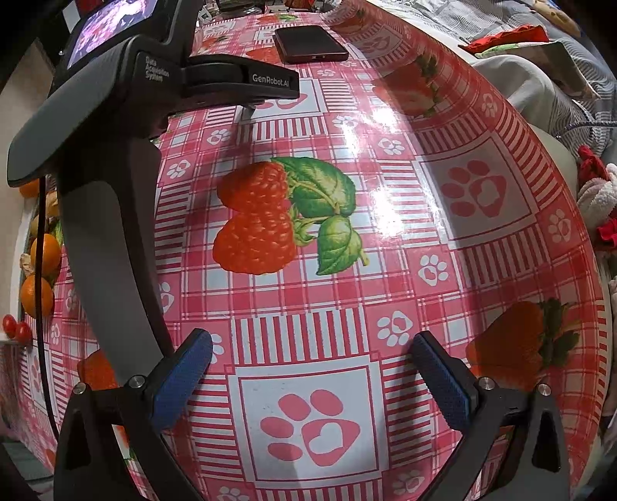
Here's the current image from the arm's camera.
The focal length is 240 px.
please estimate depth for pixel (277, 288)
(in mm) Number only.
124
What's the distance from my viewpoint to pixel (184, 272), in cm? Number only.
12.6
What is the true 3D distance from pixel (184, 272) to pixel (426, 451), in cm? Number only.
18.0
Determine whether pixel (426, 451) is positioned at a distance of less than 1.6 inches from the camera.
No.
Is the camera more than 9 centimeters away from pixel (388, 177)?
Yes.
